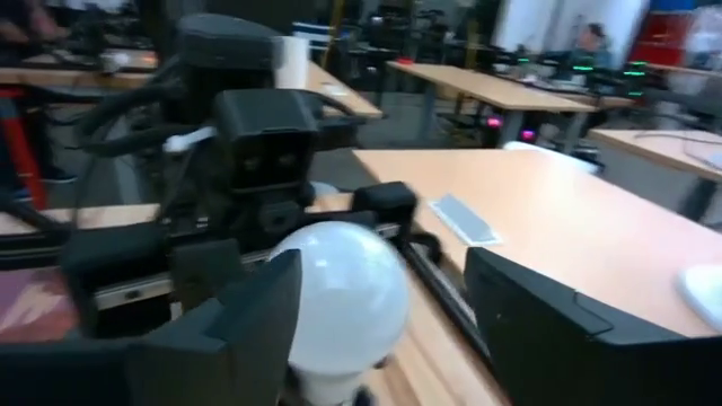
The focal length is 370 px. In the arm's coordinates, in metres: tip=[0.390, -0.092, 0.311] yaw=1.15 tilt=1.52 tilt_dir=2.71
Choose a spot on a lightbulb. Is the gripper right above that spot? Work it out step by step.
Lightbulb: pixel (337, 294)
Going straight down, the gripper lands: below the picture
Offset right in the picture ≈ -0.016 m
Offset up in the picture ≈ 0.013 m
Picture right, in the arm's axes = (cos(yaw), sin(yaw)) = (cos(1.15), sin(1.15)) = (0.408, 0.913)
Picture up, in the arm's axes = (-sin(yaw), cos(yaw)) = (-0.913, 0.408)
Move = offset right × picture right + offset up × picture up = -0.016 × (0.408, 0.913) + 0.013 × (-0.913, 0.408) = (-0.018, -0.009) m
New position = tip + move = (0.390, -0.092) + (-0.018, -0.009) = (0.372, -0.101) m
Distance to move = √((-0.018)² + (-0.009)²) = 0.02012 m
Lined up (within 0.02 m)? 0.02012 ≥ 0.02, so no
